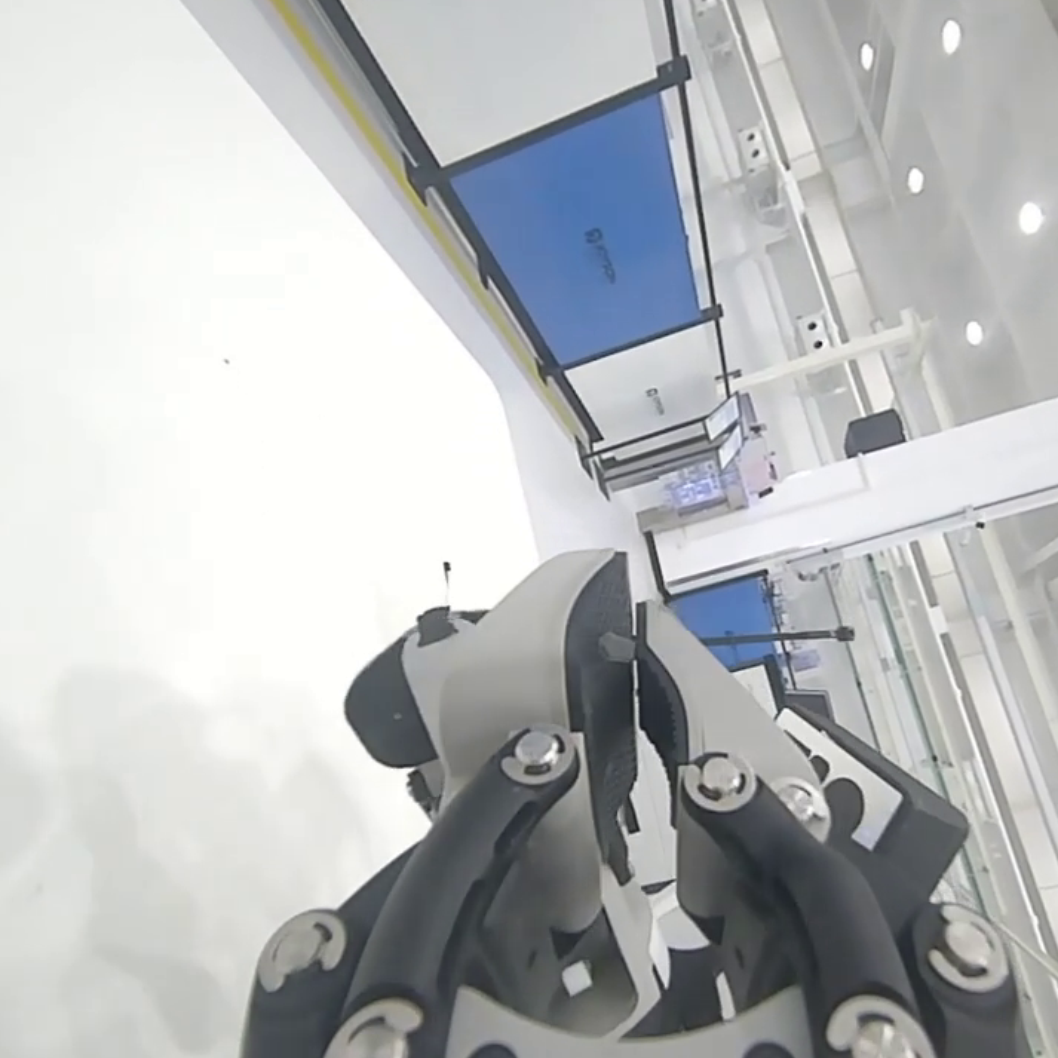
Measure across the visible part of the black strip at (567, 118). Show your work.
Physical size ~ 96.4 cm
Opposite edges: (417, 184), (687, 67)
Size in the image = sqrt((687 - 417)**2 + (184 - 67)**2) = 294 px
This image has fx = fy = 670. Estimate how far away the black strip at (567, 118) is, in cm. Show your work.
Depth = focal length * physical size / size in the image = 670 * 96.4 / 294 = 219.7 cm
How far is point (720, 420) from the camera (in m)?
4.077
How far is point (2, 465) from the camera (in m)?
0.207
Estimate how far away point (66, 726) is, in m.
0.206
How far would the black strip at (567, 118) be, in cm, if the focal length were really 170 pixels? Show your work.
Depth = focal length * physical size / size in the image = 170 * 96.4 / 294 = 55.7 cm
